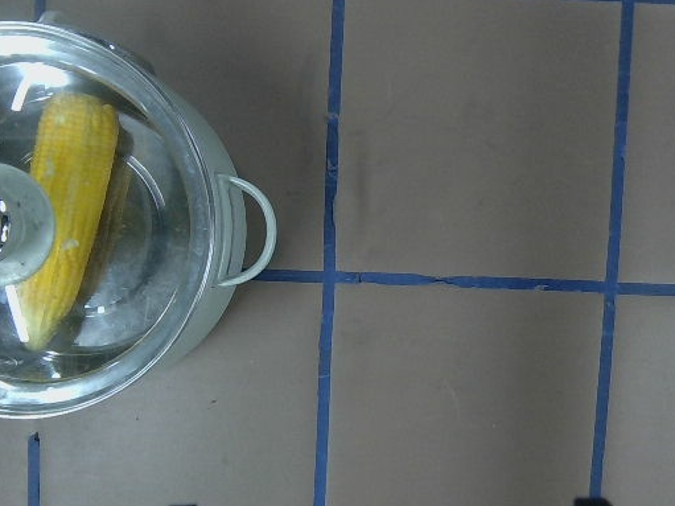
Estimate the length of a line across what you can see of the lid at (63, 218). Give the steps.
Actual size ≈ 24.0 cm
Opposite edges: (63, 29), (63, 411)
Size in the image = 411 − 29 = 382 px
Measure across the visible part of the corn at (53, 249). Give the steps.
Actual size ≈ 17.8 cm
Opposite edges: (33, 349), (86, 95)
Size in the image = √((86 − 33)² + (349 − 95)²) = 259 px
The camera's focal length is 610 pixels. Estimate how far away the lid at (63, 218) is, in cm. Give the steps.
Depth = focal length × actual size ÷ size in the image = 610 × 24.0 ÷ 382 = 38.3 cm
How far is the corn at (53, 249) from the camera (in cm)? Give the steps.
Depth = focal length × actual size ÷ size in the image = 610 × 17.8 ÷ 259 = 41.9 cm
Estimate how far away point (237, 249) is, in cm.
42.7
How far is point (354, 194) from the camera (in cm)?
50.6
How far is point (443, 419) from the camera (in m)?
0.519
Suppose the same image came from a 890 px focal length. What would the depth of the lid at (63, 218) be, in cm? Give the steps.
Depth = focal length × actual size ÷ size in the image = 890 × 24.0 ÷ 382 = 55.9 cm
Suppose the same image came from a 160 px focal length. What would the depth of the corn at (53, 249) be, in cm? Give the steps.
Depth = focal length × actual size ÷ size in the image = 160 × 17.8 ÷ 259 = 11.0 cm
